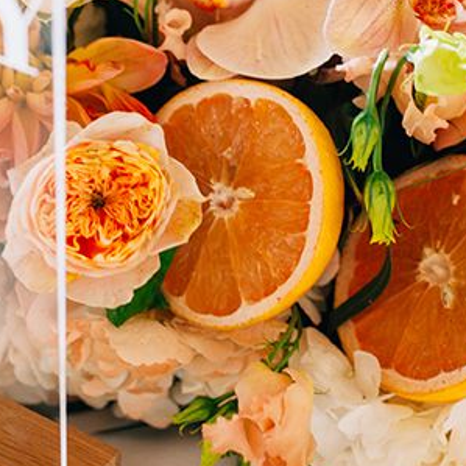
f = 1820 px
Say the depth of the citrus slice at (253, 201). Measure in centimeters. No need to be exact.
62 centimeters.
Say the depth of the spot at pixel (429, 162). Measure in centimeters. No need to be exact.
64 centimeters.
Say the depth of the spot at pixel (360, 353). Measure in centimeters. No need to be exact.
62 centimeters.
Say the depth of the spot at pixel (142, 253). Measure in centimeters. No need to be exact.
58 centimeters.
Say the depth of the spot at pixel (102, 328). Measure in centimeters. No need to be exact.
62 centimeters.
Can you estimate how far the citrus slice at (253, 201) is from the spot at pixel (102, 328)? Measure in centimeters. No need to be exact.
7 centimeters.
